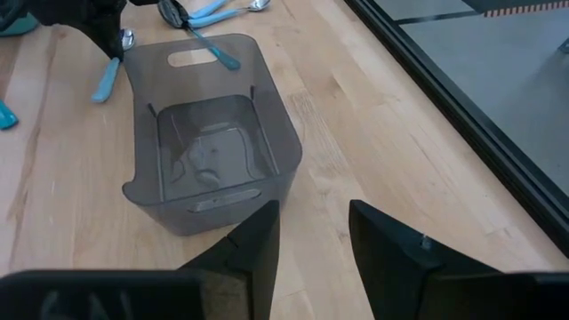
depth to pixel <528, 80> (centimeters) = 185.8
pixel <140, 243> depth (centimeters) = 26.4
pixel <500, 108> z-depth (centimeters) = 169.9
camera-to-pixel <430, 91> distance (centimeters) = 39.3
estimated 3D distance, pixel <216, 76> to pixel <528, 80> (centimeters) = 228.3
straight-line distance pixel <500, 108> to pixel <430, 91> (centimeters) = 170.9
